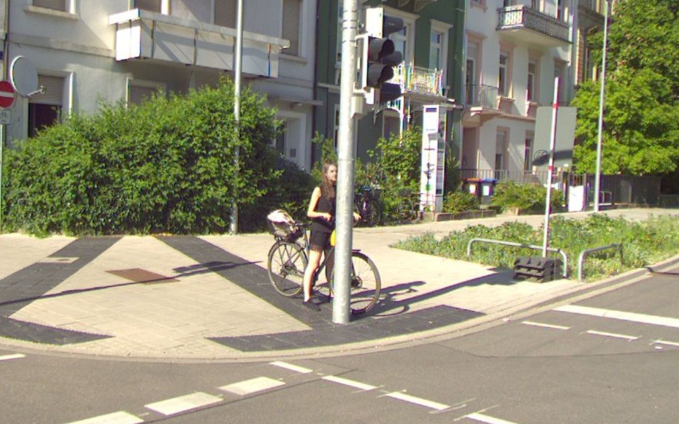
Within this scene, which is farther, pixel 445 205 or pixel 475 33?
pixel 475 33

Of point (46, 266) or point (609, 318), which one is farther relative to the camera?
point (46, 266)

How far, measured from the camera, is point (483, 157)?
35322mm

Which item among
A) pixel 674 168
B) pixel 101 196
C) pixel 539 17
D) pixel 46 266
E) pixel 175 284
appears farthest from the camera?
pixel 674 168

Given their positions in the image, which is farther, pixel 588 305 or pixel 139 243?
pixel 139 243

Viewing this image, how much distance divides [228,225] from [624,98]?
26.5 meters

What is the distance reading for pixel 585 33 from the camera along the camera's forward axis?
142ft

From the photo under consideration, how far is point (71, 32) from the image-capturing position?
1764 cm

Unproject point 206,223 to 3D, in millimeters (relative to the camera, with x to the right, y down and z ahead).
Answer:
(-2878, 248, 15570)

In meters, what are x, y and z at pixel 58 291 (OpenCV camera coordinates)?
(-3.53, 0.98, 8.71)

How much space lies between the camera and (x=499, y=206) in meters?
27.0

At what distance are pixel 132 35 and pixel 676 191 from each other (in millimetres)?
33255

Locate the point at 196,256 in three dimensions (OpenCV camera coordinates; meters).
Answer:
(-2.41, 0.74, 12.10)

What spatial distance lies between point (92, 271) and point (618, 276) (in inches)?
317

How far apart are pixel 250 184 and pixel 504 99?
2311cm

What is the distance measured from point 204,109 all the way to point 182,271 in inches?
222

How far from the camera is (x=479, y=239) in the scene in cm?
1448

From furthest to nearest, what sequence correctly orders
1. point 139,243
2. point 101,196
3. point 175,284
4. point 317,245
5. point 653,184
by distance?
point 653,184, point 101,196, point 139,243, point 175,284, point 317,245

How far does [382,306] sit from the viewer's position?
9017mm

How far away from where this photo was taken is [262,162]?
53.6 feet

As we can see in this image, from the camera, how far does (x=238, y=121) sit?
51.4 ft

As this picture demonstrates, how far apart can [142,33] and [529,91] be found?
2510cm

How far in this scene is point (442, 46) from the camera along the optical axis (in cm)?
3249
